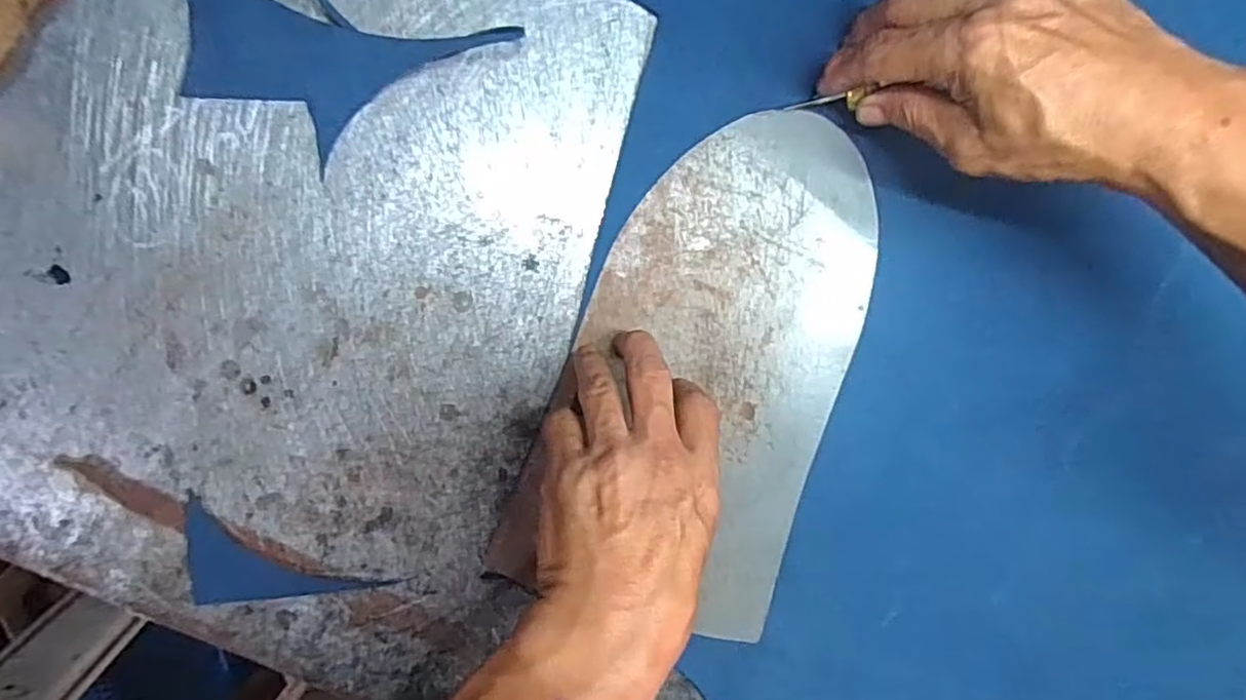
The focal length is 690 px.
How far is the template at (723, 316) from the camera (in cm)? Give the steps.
Edges: (855, 147), (696, 629)
Actual size: about 27.2 cm
Size in the image = sqrt((855 - 696)^2 + (629 - 147)^2) = 508 px
Distance from the camera = focal length * actual size / size in the image = 690 * 27.2 / 508 = 36.9 cm
